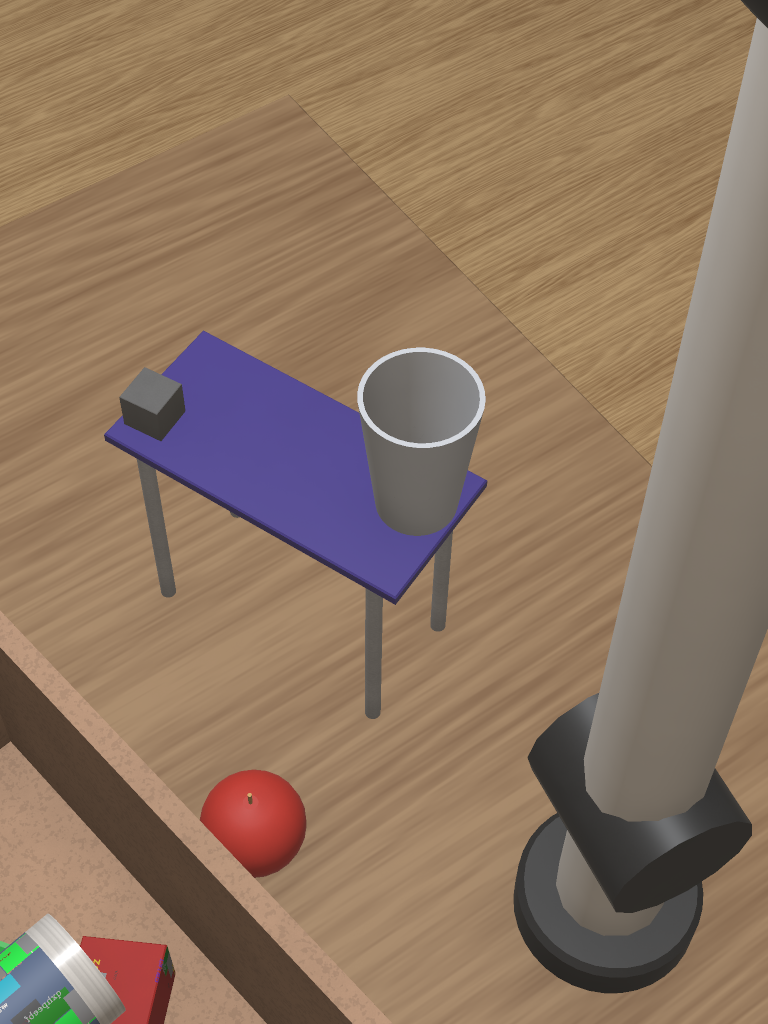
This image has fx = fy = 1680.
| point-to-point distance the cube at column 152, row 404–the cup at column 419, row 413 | 15.8 centimeters |
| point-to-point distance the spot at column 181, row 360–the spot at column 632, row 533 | 34.4 centimeters |
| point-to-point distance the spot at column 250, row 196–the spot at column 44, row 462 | 29.9 centimeters |
